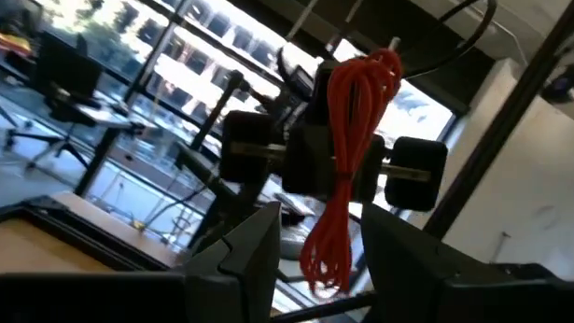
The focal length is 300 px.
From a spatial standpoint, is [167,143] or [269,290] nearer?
[269,290]

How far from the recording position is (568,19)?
1.821 feet

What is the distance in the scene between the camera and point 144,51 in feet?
10.728

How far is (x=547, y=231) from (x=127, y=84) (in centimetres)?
458.6

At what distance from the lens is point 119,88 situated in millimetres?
3318

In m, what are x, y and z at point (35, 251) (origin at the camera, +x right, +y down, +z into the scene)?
(-0.445, 0.159, 0.536)

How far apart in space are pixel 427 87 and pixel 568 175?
1610 millimetres

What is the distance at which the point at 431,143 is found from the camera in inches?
9.59

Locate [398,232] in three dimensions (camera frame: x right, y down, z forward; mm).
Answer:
(30, 19, 80)

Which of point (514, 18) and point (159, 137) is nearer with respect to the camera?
point (514, 18)

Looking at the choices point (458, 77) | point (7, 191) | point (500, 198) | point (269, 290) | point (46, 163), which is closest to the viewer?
point (269, 290)

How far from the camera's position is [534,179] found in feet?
9.552

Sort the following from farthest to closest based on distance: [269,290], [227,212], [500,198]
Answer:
1. [500,198]
2. [227,212]
3. [269,290]

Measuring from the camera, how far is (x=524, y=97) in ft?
1.882

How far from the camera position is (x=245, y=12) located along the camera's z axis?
3.241 m

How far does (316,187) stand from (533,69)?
0.618 metres

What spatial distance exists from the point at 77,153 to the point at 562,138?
4631 millimetres

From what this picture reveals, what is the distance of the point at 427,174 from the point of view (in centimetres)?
24.8

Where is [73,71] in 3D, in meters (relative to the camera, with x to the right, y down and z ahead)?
(-1.348, -0.568, 1.914)

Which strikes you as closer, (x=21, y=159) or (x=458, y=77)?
(x=21, y=159)

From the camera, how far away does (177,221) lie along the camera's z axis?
9.277 ft

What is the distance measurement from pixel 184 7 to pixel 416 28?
251.8cm

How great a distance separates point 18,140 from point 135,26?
156.5cm
